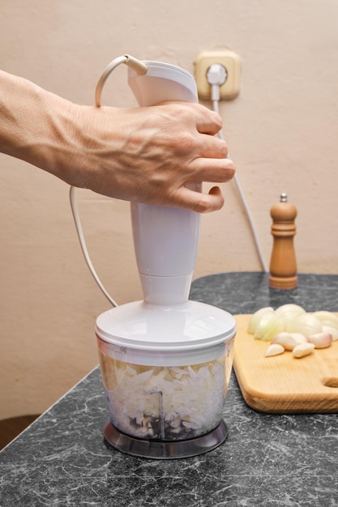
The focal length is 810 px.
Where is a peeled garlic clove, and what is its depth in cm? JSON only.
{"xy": [288, 339], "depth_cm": 87.3}
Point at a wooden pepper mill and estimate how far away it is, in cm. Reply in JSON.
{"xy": [283, 245], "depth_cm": 124.3}
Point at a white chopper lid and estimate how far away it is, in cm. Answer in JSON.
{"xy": [165, 326], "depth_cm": 69.5}
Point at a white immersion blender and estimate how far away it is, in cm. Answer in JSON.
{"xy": [164, 324], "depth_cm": 69.9}
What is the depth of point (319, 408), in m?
0.766
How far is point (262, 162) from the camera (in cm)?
141.1
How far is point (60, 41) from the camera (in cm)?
141.3
